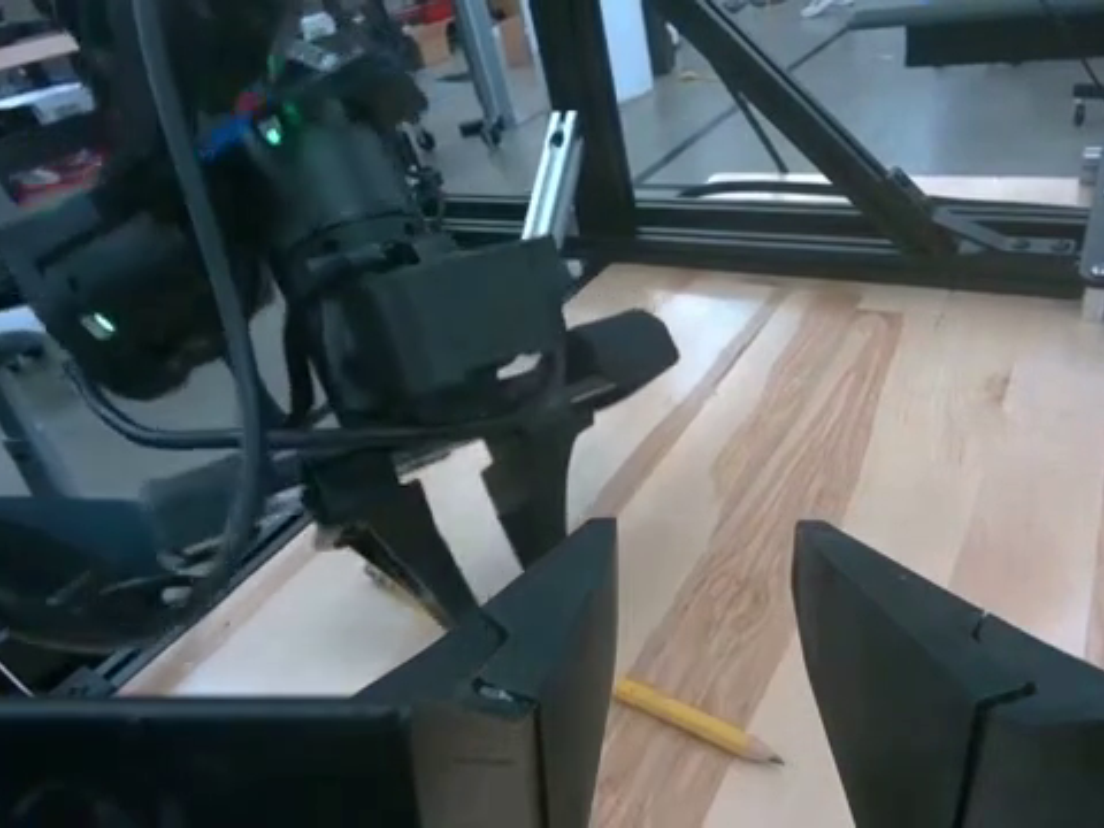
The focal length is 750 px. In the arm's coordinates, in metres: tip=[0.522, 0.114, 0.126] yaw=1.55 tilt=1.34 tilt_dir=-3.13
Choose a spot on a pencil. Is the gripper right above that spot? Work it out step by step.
Pencil: pixel (638, 693)
Spot straight below the gripper: below the picture
Offset right in the picture ≈ -0.029 m
Offset up in the picture ≈ 0.075 m
Picture right, in the arm's axes = (cos(yaw), sin(yaw)) = (cos(1.55), sin(1.55)) = (0.021, 1.000)
Picture up, in the arm's axes = (-sin(yaw), cos(yaw)) = (-1.000, 0.021)
Move = offset right · picture right + offset up · picture up = -0.029 · (0.021, 1.000) + 0.075 · (-1.000, 0.021) = (-0.076, -0.027) m
Target = tip + move = (0.522, 0.114) + (-0.076, -0.027) = (0.446, 0.087) m
Distance to move = √((-0.076)² + (-0.027)²) = 0.081 m
Lined up (within 0.02 m)? 0.081 ≥ 0.02, so no
